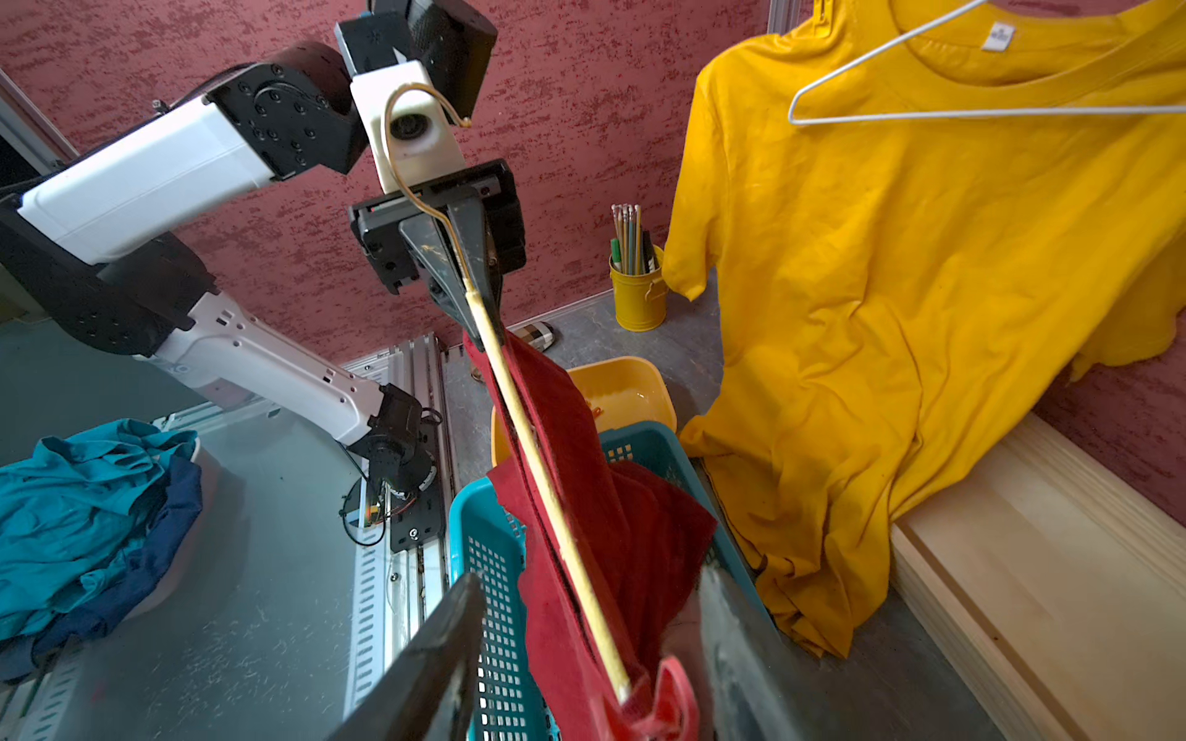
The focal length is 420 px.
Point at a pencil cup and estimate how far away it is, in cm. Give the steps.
Pixel: (640, 291)
Edge pixels: (634, 331), (639, 275)
Span in pixels = √((639 − 634)² + (331 − 275)²) = 56 px
Actual span ≈ 9.9 cm
Distance from the camera = focal length × actual span ÷ span in pixels = 420 × 9.9 ÷ 56 = 74.2 cm
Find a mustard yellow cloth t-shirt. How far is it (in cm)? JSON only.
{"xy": [924, 255], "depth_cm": 41.0}
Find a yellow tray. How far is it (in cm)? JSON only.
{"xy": [619, 384], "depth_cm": 64.4}
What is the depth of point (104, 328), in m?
0.343
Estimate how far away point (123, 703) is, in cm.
47.6
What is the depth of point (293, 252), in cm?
66.3
